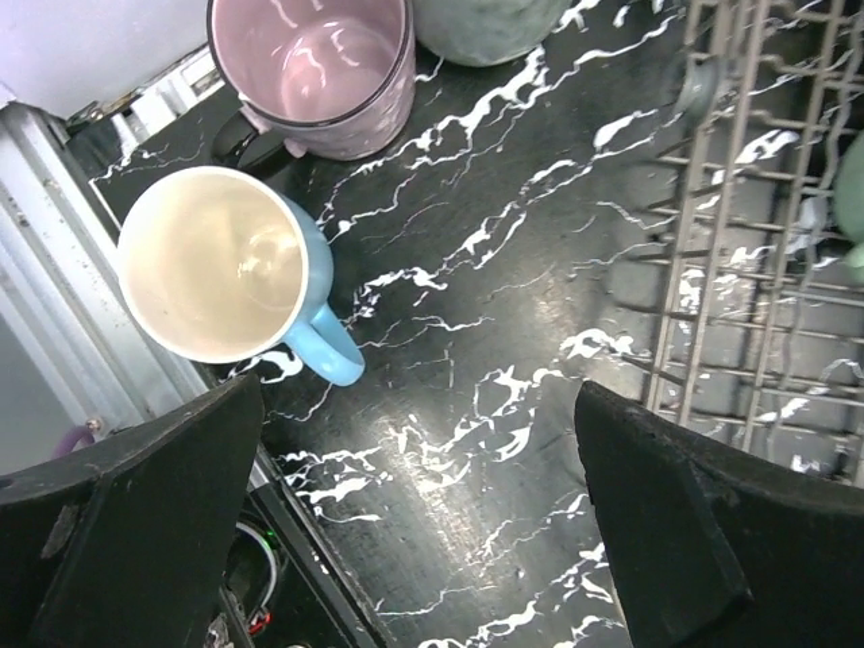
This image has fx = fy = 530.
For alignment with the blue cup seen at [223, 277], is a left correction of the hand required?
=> yes
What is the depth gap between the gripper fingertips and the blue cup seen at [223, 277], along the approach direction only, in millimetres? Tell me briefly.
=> The approach-axis offset between the TCP and the blue cup seen at [223, 277] is 132 mm.
